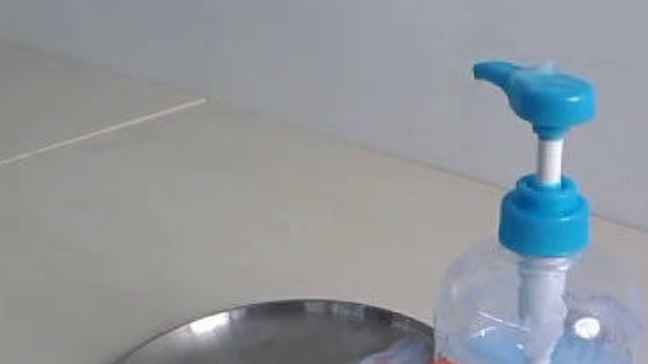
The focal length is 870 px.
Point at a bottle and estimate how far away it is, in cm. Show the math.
Position in the image: (538, 311)
Opposite edges: (439, 300), (640, 311)
Apparent size = sqrt((640 - 439)^2 + (311 - 300)^2) = 201 px
Real size: about 8.6 cm
Distance from the camera = focal length * real size / apparent size = 870 * 8.6 / 201 = 37.2 cm
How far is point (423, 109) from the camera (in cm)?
90.0
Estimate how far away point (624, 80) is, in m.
0.751
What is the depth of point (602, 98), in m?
0.771
